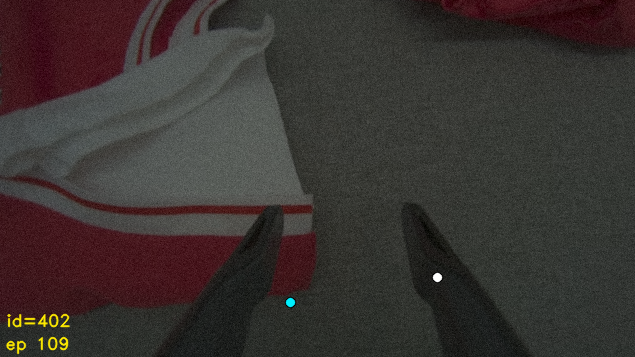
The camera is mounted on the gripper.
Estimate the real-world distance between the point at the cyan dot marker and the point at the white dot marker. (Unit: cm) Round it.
8
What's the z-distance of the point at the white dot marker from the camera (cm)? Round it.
8
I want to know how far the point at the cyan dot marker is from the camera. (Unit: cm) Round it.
13
